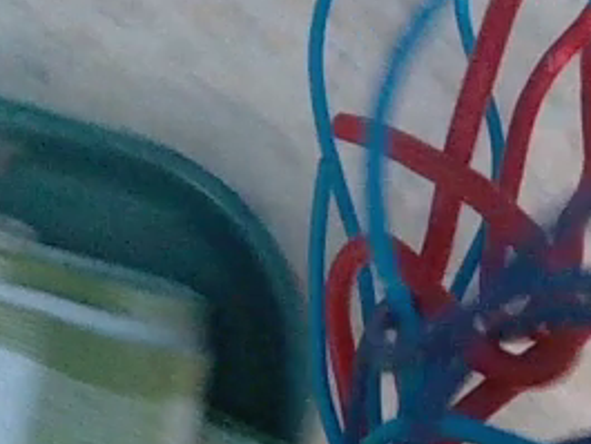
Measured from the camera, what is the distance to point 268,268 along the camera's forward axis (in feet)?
0.40

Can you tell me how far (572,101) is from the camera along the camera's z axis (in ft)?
0.44

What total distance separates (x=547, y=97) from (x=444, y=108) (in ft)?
0.05

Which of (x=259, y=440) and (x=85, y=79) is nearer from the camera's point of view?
(x=259, y=440)

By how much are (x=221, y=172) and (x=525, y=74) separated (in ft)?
0.17

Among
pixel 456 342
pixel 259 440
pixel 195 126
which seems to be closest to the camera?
pixel 456 342

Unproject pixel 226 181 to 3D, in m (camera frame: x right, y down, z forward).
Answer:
(-0.011, -0.006, 0.138)

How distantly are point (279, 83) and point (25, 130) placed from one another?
3.9 centimetres

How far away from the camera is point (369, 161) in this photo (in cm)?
12.6

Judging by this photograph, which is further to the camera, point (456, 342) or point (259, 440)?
point (259, 440)

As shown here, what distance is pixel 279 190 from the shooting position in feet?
0.45

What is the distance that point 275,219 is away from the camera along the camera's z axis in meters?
0.14

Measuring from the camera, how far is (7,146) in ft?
0.43

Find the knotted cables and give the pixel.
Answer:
(538,237)

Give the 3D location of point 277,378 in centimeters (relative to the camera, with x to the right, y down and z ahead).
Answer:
(-0.2, 2.2, 12.1)

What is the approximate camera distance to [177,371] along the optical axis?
4.48 inches

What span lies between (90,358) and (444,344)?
0.06 meters

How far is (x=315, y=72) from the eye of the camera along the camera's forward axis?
13.7 cm
